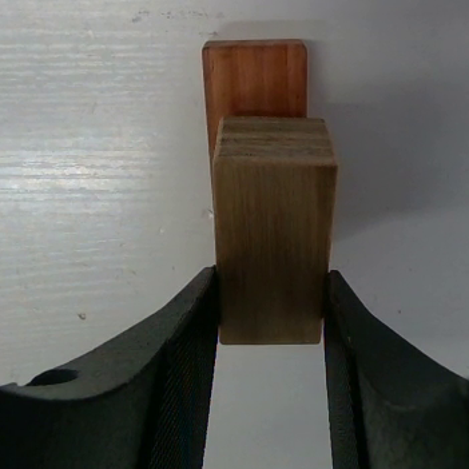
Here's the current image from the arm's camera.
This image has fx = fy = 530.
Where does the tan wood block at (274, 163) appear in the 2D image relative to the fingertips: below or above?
above
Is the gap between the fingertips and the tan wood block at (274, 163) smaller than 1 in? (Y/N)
N
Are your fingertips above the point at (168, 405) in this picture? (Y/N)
Y
